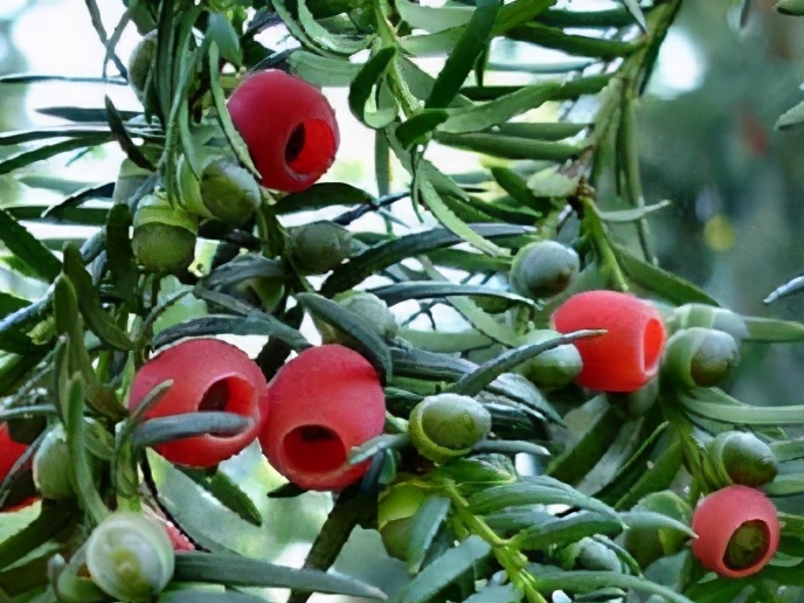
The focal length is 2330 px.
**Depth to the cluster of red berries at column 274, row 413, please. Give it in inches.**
7.3 in

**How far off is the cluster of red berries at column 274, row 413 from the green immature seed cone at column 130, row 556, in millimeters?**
28 mm

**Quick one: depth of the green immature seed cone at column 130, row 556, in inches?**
6.4 in

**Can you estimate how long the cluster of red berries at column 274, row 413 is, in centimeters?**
2.0 cm

